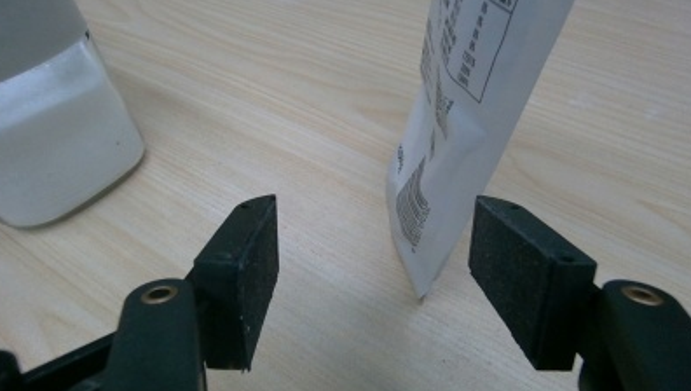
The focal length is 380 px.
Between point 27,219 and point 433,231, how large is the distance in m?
0.168

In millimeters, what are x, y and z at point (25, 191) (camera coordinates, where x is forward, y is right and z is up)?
(151, -129, 2)

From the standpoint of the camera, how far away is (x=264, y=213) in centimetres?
8.7

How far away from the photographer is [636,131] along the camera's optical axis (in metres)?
0.227

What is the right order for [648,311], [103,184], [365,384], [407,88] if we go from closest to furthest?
[648,311], [365,384], [103,184], [407,88]

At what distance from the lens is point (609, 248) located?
17.3 centimetres

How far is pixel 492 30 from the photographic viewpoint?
0.263 feet

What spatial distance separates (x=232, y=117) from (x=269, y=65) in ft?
0.188

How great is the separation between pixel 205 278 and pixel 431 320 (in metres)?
0.107

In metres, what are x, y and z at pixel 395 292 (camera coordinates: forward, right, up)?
(0.156, 0.021, -0.040)

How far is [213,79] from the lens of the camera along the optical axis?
0.243 metres

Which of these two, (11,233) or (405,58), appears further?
(405,58)

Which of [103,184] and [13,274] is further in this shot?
[103,184]

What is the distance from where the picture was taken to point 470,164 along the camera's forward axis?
10.3 centimetres

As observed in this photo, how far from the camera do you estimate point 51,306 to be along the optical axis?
0.146 metres

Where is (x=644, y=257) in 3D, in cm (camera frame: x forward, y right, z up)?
(17.1, 13.6, -2.8)

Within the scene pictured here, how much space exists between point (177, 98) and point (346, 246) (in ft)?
0.473

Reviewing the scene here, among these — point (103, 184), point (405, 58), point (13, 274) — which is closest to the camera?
point (13, 274)

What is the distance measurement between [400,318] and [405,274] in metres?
0.019

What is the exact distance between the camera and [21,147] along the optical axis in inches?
5.56

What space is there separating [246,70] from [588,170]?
213 mm

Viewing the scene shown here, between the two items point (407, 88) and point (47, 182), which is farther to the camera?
point (407, 88)

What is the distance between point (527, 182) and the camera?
19.7 centimetres
